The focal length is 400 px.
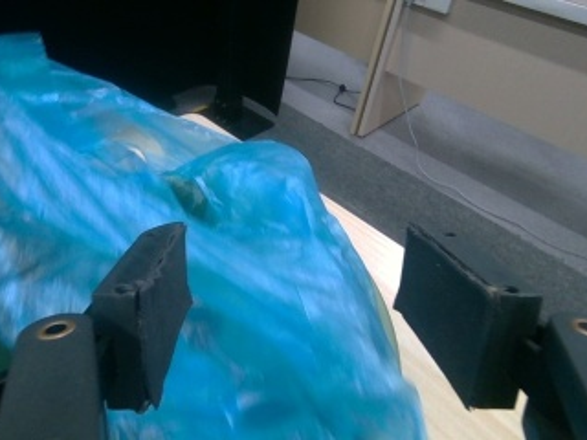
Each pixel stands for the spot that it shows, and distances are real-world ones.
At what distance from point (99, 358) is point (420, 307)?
7.0 cm

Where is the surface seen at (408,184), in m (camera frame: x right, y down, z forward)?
(0.466, -0.147, 1.685)

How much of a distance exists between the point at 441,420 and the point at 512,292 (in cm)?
35.4

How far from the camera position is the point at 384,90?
5.826ft

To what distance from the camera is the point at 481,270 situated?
0.259 feet

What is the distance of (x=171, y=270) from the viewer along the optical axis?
3.28 inches

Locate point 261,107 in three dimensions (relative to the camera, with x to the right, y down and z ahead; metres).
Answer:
(-0.148, -0.508, 1.790)

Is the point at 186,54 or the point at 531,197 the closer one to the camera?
the point at 186,54

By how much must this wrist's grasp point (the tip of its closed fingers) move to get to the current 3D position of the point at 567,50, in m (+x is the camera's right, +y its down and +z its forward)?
(0.835, -0.526, 1.179)

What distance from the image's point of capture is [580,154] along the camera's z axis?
1400 mm

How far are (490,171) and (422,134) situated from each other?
0.344 meters

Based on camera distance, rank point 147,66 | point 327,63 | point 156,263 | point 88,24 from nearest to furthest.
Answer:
point 156,263
point 88,24
point 147,66
point 327,63

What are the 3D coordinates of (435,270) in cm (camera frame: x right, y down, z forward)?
(3.1, 1.1, 9.0)

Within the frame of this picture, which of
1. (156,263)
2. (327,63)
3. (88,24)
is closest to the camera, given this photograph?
(156,263)

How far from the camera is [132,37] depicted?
4.290 ft

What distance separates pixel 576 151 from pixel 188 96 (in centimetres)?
144.2

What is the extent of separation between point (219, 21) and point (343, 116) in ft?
2.497

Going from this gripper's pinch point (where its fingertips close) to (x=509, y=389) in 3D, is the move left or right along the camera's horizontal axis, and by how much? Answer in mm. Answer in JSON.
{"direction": "right", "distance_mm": 41}

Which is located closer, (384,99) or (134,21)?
(134,21)

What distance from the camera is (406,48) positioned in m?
1.586

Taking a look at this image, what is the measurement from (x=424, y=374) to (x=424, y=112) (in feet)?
6.377

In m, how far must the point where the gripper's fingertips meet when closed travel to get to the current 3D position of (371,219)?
1.425

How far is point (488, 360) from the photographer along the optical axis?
7.6 centimetres

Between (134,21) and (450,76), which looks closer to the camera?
(134,21)

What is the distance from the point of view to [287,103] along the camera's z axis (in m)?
2.007

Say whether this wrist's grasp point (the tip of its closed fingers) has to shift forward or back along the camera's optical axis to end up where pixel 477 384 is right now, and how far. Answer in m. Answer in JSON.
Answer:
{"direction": "back", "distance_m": 0.035}

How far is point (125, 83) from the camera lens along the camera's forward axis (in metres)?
1.390
